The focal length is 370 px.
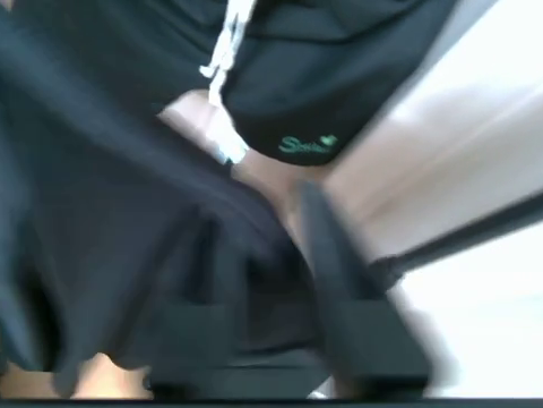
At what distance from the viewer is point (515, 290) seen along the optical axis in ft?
1.795

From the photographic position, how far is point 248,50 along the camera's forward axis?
0.531 m

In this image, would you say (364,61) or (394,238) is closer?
(364,61)

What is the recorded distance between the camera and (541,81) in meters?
0.407

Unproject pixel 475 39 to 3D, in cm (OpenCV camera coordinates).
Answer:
(23.5, -19.1, 44.0)

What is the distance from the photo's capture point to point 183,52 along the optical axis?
50.5 cm

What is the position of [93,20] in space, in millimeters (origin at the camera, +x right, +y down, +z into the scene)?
(-234, -241, 458)

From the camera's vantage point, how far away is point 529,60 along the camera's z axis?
40.8cm

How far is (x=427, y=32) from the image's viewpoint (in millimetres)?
463

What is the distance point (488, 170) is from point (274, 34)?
0.334 meters

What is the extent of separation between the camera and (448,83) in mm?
487

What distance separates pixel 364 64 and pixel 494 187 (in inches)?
9.32

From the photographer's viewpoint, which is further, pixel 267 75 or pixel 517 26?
pixel 267 75

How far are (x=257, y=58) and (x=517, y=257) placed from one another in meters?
0.463

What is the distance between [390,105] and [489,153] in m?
0.156

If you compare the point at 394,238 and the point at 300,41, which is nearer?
the point at 300,41

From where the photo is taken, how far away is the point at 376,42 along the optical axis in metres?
0.487

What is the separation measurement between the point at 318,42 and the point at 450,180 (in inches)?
10.67

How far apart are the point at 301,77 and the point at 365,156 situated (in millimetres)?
189

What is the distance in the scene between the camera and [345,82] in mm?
539

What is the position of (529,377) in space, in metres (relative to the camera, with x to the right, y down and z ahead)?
(0.398, 0.269, 0.594)
